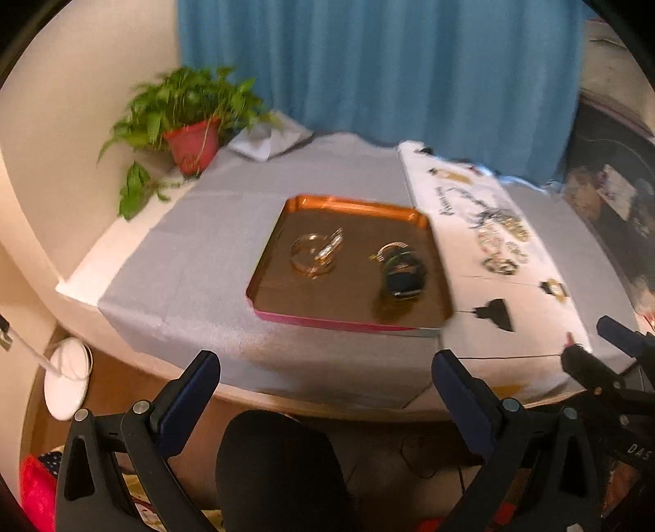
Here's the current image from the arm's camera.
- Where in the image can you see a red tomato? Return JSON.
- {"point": null}
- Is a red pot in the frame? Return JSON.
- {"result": true}
